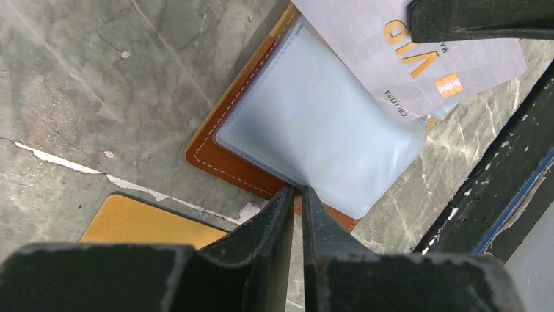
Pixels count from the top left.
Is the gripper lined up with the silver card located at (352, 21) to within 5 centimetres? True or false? false
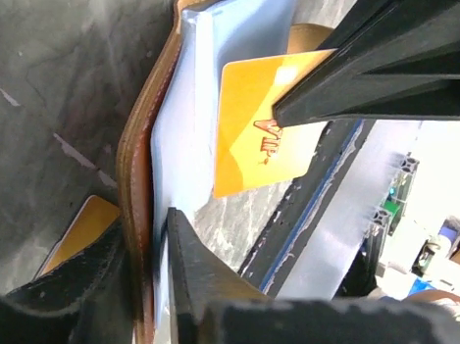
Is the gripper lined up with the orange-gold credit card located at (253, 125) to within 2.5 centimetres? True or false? false
